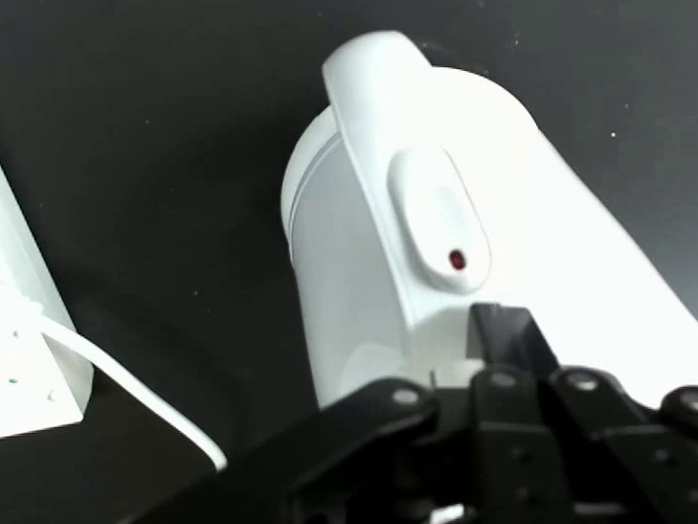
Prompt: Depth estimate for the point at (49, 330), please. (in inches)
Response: 11.9 in.

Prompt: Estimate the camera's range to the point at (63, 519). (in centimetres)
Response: 44.9 cm.

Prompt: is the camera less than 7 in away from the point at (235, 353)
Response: No.

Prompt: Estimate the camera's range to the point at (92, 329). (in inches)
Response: 14.7 in.

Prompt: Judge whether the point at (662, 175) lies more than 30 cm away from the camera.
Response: Yes.

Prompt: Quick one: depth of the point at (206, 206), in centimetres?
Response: 34.3 cm.

